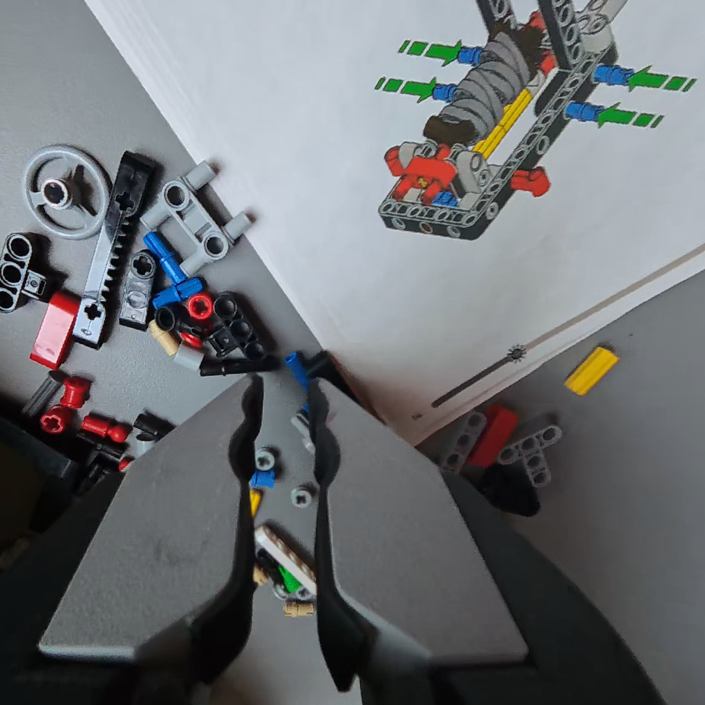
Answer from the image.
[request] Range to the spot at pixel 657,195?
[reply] about 16.7 cm
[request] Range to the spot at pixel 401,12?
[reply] about 14.0 cm
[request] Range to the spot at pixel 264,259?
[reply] about 14.9 cm
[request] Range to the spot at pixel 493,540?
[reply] about 8.1 cm
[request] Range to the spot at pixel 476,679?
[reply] about 5.8 cm
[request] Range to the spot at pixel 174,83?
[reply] about 13.3 cm
